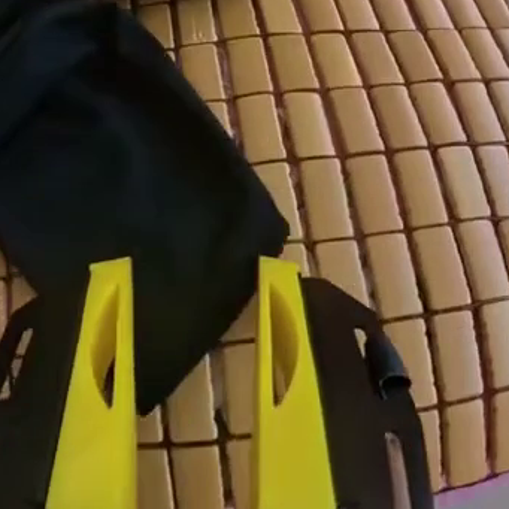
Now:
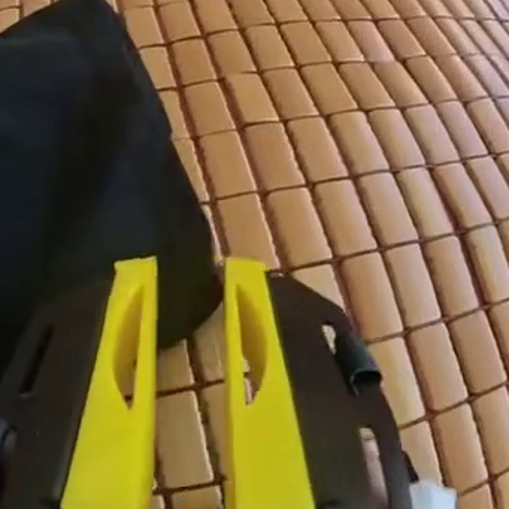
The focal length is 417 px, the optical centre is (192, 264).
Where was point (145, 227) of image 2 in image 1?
out of view
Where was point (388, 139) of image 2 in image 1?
out of view
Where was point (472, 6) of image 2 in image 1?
out of view
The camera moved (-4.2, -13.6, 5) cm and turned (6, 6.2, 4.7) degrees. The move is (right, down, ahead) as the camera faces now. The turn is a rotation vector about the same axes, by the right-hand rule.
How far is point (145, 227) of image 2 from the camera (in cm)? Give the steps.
Match in image 1: out of view, so can't triangulate
Estimated depth ≈ 17.9 cm
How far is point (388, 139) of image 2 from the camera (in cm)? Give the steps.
Match in image 1: out of view, so can't triangulate
Estimated depth ≈ 19.6 cm
